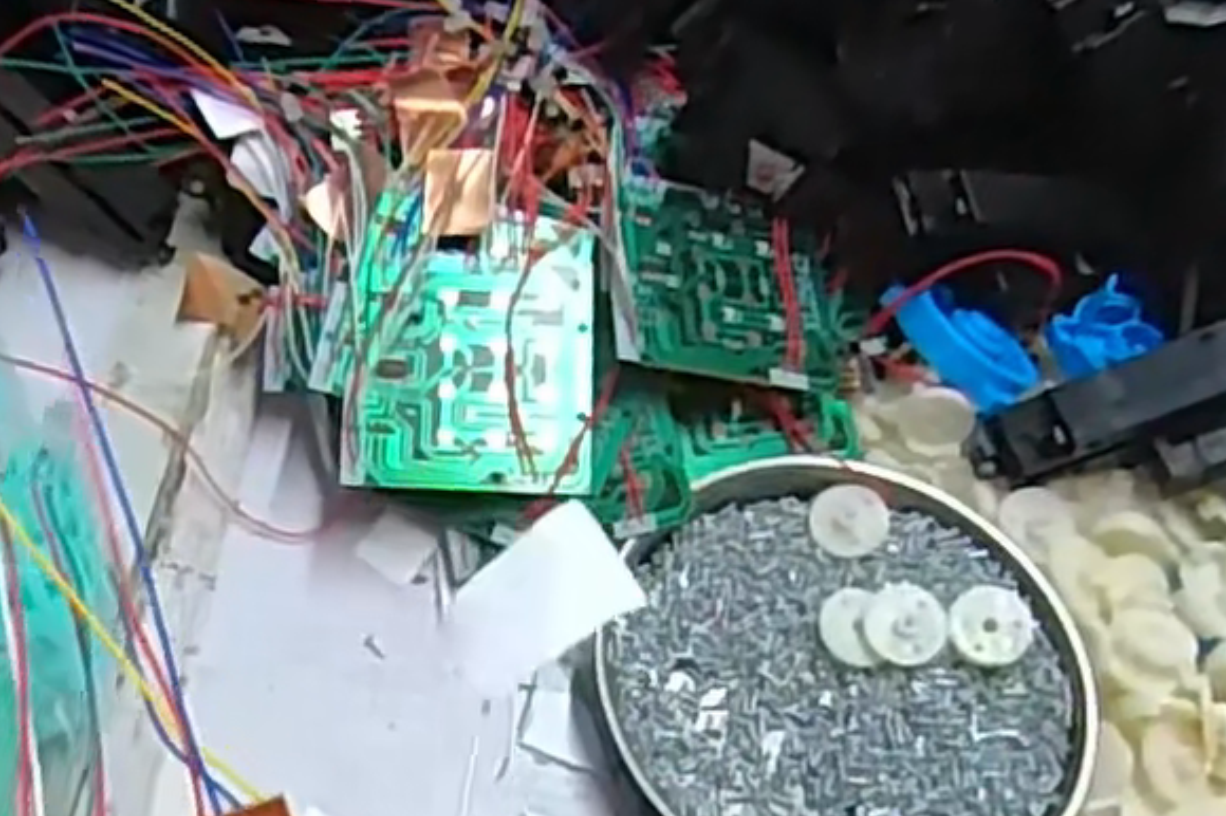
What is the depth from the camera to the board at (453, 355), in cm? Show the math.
Opposite edges: (501, 216), (501, 495)
Real size parallel to the image plane: about 8.4 cm
Apparent size = 495 - 216 = 279 px
Focal length: about 1390 px
Distance from the camera = focal length * real size / apparent size = 1390 * 8.4 / 279 = 41.8 cm
